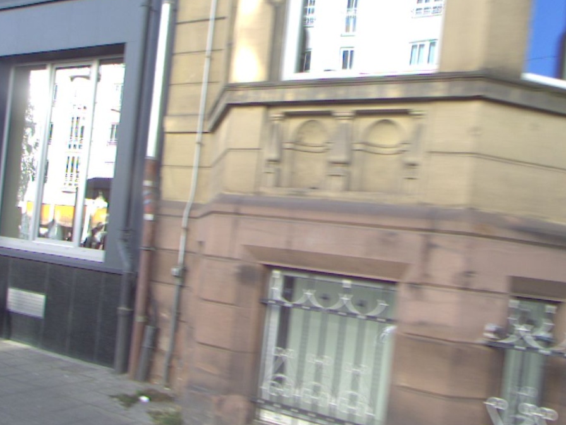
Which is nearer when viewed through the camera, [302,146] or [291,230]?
[291,230]

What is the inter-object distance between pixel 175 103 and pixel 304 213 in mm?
2671

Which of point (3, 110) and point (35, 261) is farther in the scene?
point (3, 110)

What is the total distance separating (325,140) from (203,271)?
1370mm

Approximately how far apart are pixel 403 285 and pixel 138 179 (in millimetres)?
3526

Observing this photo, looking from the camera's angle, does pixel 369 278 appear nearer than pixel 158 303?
Yes

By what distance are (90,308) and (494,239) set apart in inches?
180

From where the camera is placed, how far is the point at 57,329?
697 centimetres

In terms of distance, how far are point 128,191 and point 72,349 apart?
1.84m

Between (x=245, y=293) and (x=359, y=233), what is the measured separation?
103cm

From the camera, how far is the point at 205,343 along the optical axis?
15.4 feet

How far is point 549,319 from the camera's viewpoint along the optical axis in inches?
164

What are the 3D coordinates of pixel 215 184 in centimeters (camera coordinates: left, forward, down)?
(59, 556, -23)

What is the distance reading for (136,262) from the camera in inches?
255

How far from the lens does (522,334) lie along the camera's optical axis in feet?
12.0

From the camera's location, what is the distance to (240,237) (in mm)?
4626

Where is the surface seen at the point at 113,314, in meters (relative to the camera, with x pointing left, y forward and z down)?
(1.80, 6.58, 1.04)

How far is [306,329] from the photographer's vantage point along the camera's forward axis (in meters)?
5.50

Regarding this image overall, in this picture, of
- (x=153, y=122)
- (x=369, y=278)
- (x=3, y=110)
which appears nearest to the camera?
(x=369, y=278)

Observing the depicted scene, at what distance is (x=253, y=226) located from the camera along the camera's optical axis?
4.59 metres

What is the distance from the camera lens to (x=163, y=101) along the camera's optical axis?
6498mm

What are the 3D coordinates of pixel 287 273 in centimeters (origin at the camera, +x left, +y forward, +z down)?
(-4, 475, 45)

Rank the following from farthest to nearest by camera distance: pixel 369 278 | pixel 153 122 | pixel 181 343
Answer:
pixel 153 122 > pixel 181 343 > pixel 369 278
